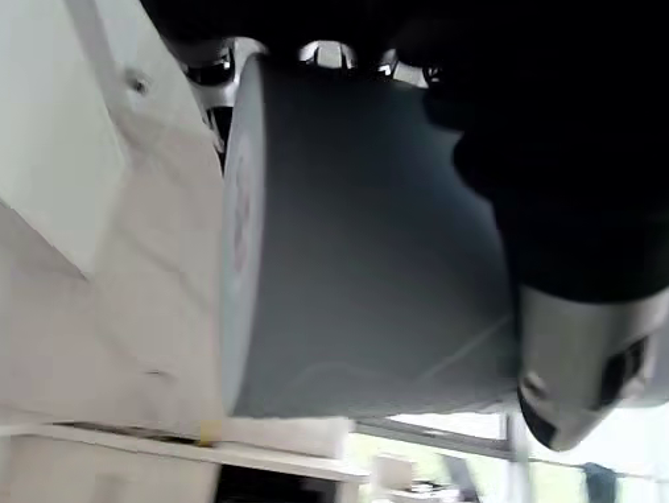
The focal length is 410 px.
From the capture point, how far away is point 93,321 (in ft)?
4.944

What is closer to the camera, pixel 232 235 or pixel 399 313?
pixel 399 313

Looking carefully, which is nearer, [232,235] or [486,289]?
[486,289]

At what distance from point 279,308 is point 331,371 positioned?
0.016 m

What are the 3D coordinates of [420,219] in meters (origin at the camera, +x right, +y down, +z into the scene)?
(0.015, -0.006, 0.073)

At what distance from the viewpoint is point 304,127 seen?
0.242 ft

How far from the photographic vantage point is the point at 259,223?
0.070 m

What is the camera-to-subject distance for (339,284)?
0.231 ft

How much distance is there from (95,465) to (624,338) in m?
1.603

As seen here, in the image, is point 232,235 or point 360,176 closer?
point 360,176

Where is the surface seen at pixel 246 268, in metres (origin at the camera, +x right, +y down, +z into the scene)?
(-0.016, 0.003, 0.078)

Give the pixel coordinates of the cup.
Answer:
(362, 264)

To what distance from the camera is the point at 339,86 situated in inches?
3.19

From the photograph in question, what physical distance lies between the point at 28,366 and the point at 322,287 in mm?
1708

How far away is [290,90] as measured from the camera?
0.077 meters

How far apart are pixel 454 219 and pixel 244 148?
46 millimetres

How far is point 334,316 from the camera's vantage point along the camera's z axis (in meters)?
0.071

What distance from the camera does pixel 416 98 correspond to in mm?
84
